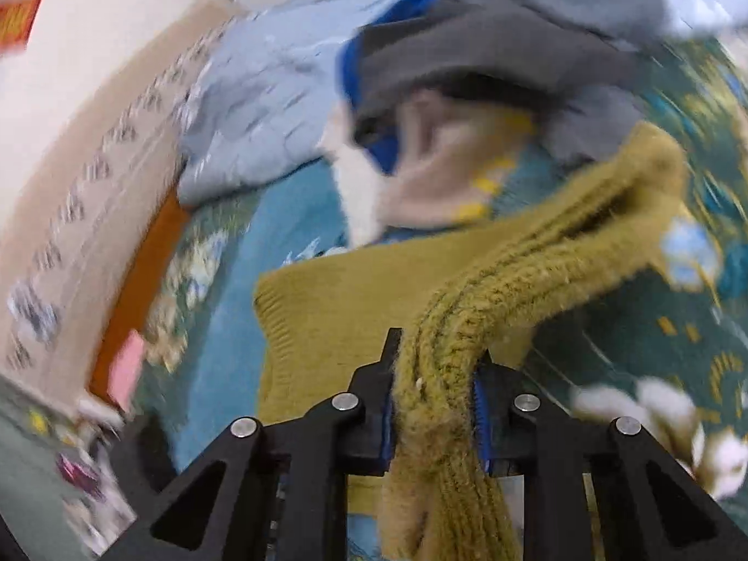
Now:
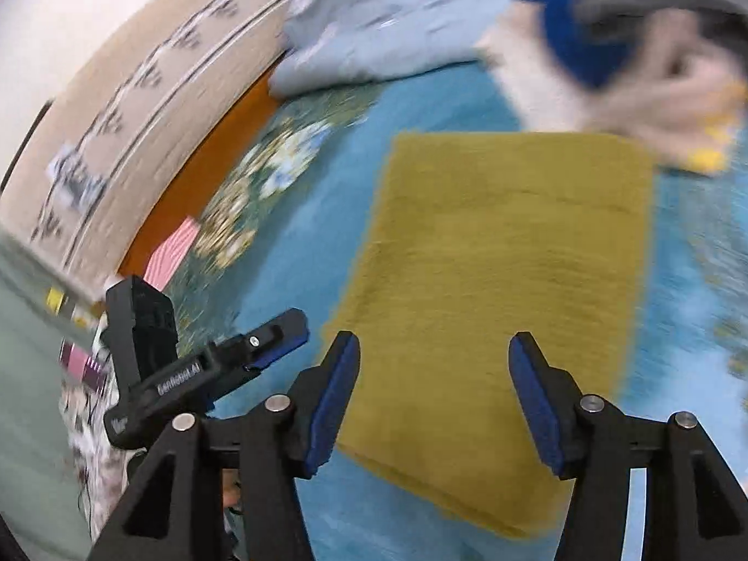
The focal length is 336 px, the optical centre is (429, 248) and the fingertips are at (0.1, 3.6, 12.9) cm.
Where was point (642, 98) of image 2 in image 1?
[408, 182]
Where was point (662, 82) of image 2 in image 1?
[419, 164]
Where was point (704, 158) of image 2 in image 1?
[468, 212]
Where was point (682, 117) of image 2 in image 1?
[445, 183]
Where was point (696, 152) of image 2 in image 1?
[460, 210]
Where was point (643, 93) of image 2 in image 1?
[408, 177]
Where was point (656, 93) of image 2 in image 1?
[415, 175]
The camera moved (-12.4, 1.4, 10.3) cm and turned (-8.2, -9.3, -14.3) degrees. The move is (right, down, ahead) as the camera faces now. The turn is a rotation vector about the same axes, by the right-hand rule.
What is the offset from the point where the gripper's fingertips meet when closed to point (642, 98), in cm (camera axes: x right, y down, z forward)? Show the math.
Same point in image 1: (408, 182)
Lens distortion: too large to triangulate
Depth ≈ 21.2 cm
Right of the camera ≈ 17.3 cm
Down from the camera ≈ -12.2 cm
From the fingertips = (right, down, depth) - fingertips = (17.3, -12.2, 21.2) - (0.1, 3.6, 12.9) = (17.2, -15.8, 8.3) cm
If I closed now, would that point be between the fingertips? no
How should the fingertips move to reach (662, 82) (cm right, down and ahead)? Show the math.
Same point in image 1: (419, 164)
Lens distortion: too large to triangulate
Depth ≈ 19.9 cm
Right of the camera ≈ 18.9 cm
Down from the camera ≈ -13.5 cm
From the fingertips = (right, down, depth) - fingertips = (18.9, -13.5, 19.9) - (0.1, 3.6, 12.9) = (18.8, -17.1, 7.0) cm
If I closed now, would that point be between the fingertips? no
